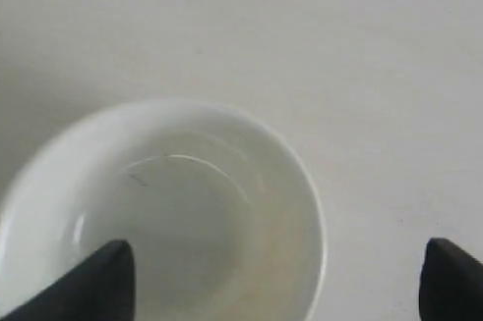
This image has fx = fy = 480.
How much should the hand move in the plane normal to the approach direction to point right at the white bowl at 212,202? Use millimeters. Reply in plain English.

In the end effector's frame, pointing the fingers straight at the white bowl at 212,202 calls for a shift of 34 millimeters left and 42 millimeters down.

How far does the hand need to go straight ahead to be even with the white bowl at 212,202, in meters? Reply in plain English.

In the pointing direction, the distance still to close between the jaws and the white bowl at 212,202 is 0.118 meters.

